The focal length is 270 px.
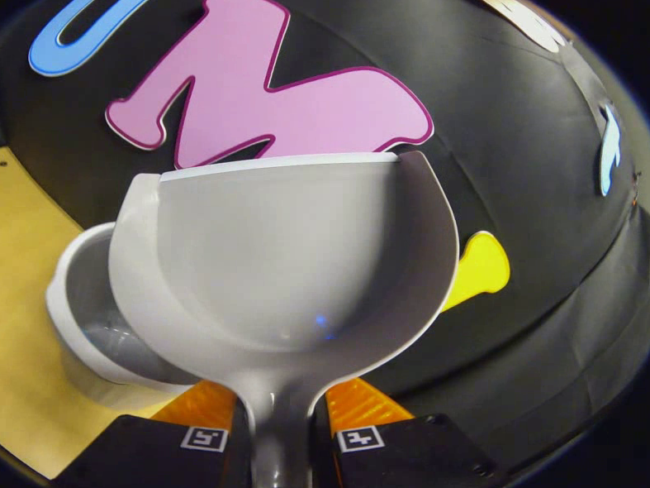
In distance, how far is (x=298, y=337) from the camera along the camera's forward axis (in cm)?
14.6

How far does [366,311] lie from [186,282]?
11.2 cm

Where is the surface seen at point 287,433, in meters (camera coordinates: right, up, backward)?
(-0.010, -0.084, -0.077)

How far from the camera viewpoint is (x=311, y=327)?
0.149 m

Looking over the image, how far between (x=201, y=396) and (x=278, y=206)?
0.125 meters

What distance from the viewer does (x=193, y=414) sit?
7.3 centimetres

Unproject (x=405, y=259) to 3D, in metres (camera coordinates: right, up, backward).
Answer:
(0.051, -0.011, -0.160)

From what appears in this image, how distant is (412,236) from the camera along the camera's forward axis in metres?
0.162

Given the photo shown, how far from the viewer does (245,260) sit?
15.3cm

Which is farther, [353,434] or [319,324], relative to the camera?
[319,324]

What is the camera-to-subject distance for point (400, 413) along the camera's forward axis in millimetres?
80

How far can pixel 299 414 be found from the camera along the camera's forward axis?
0.086 metres

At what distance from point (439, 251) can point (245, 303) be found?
119 millimetres

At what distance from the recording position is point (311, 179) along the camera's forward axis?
0.160 meters

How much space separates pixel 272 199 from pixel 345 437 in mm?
144

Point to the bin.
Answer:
(95, 339)

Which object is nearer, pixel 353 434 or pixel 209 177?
pixel 353 434

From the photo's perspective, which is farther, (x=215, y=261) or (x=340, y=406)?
(x=215, y=261)

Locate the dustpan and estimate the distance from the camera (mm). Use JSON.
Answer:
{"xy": [285, 273], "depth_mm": 153}
